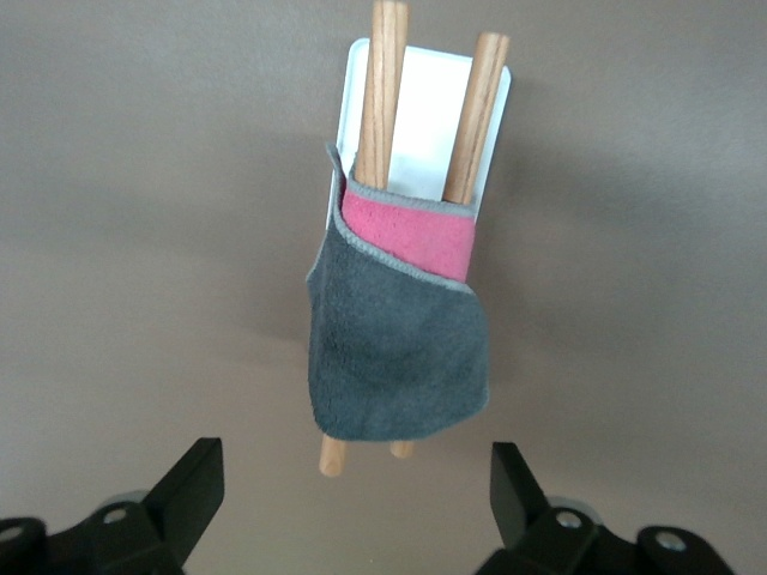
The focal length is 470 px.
Is my end effector aligned on the cloth near (399, 340) inside 5 cm? Yes or no? -> yes
How far ahead of your fingertips is the tray near (422, 113), counting only the way the gripper faces? Answer in cm. Leave out the unit. -> 14.1
What is the forward (approach-axis) distance from the jaw tips to the cloth near (399, 340)? Answer in cm. Leave out the unit. -> 7.3
What would it take, sideways and vertically, for the arm to point at the tray near (422, 113)? Answer in cm. -> right by 3.2, then up by 16.3
